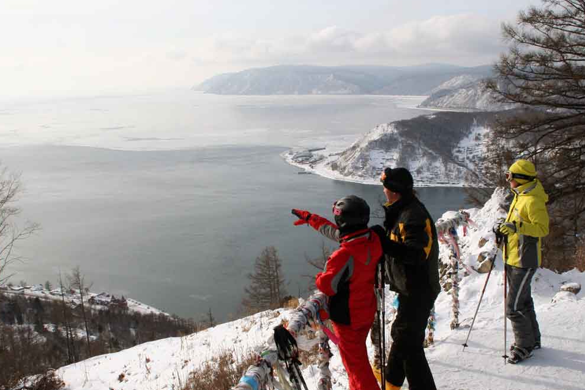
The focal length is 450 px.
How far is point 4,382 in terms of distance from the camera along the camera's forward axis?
12.5 metres

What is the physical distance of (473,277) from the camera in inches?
299

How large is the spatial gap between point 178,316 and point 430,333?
37.7m

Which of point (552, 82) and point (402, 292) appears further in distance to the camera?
point (552, 82)

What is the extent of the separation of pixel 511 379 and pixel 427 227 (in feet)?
5.73

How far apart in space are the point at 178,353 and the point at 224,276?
31434mm

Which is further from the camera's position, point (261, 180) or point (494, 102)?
point (261, 180)

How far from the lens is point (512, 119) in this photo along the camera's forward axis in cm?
1353

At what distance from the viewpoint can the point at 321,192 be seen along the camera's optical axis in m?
64.9

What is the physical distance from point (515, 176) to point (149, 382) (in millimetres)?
8915

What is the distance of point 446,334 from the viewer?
501 centimetres

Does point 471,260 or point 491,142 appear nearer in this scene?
point 471,260

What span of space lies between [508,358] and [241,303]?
35.0 metres

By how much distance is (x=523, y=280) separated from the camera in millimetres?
3896

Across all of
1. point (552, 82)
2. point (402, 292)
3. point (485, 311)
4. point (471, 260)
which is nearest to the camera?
point (402, 292)

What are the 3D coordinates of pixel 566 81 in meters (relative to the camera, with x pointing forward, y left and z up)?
(12.48, -7.72, 3.18)

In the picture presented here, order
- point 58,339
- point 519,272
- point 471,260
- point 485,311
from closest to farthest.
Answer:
point 519,272
point 485,311
point 471,260
point 58,339

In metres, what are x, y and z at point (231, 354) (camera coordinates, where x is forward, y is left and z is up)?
(8.86, 1.20, -3.17)

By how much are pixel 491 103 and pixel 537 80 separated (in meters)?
2.33

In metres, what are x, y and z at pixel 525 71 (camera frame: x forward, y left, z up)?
(13.15, -6.87, 3.60)

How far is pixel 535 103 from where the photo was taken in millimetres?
12834

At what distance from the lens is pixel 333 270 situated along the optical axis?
2899 millimetres

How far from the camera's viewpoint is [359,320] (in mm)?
3008
